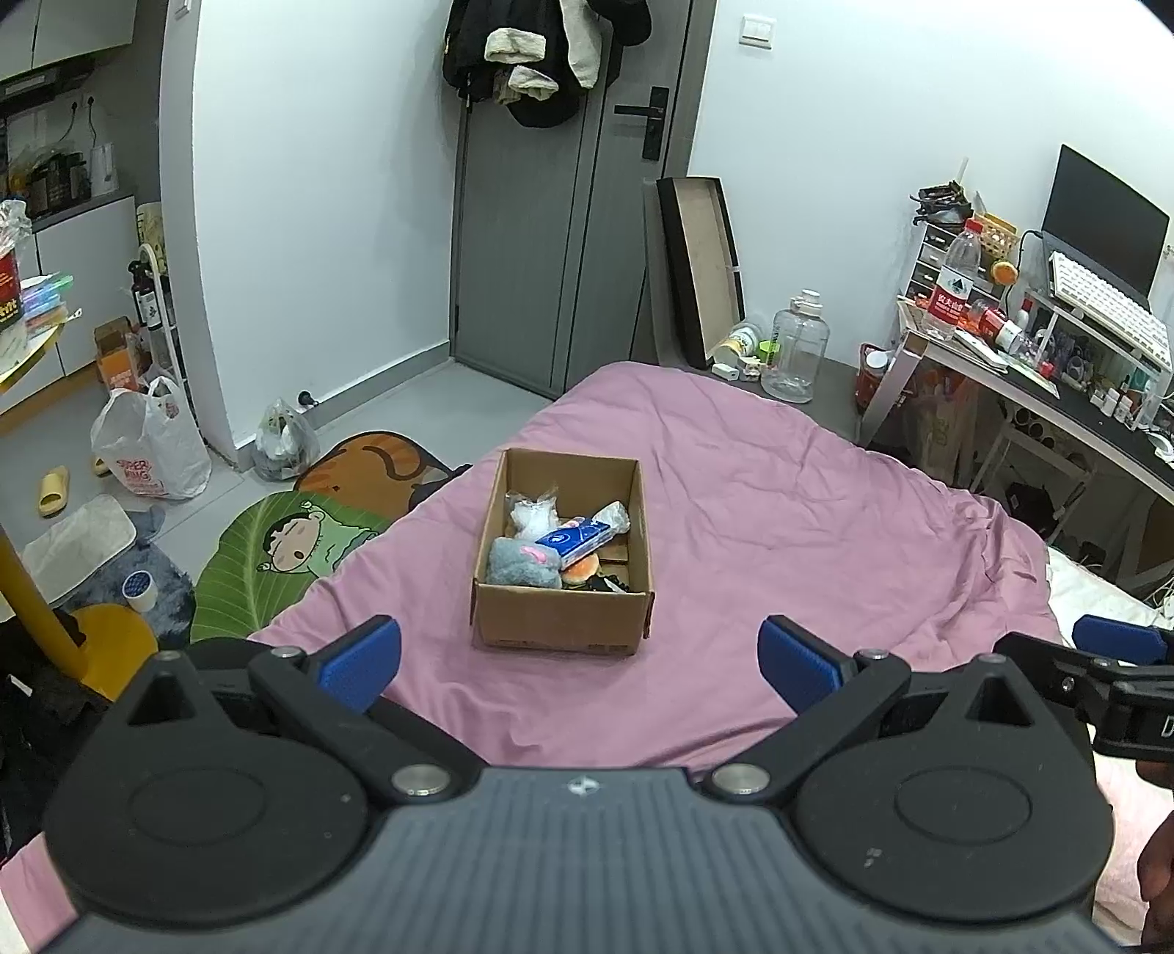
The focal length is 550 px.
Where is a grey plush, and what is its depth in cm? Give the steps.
Pixel: (519, 563)
Endpoints: (487, 560), (560, 565)
Size in pixels = sqrt((560 - 487)^2 + (565 - 560)^2) = 73 px
Actual size: about 6.5 cm
Depth = focal length * actual size / size in pixels = 550 * 6.5 / 73 = 49.0 cm
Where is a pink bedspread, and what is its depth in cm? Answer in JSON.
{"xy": [771, 529], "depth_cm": 66.5}
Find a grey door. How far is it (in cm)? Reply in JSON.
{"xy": [544, 243], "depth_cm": 153.2}
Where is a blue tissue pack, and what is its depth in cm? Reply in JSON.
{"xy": [580, 536], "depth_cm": 55.1}
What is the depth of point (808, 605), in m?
0.56
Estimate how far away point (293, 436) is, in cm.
126.6
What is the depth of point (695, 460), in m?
0.76
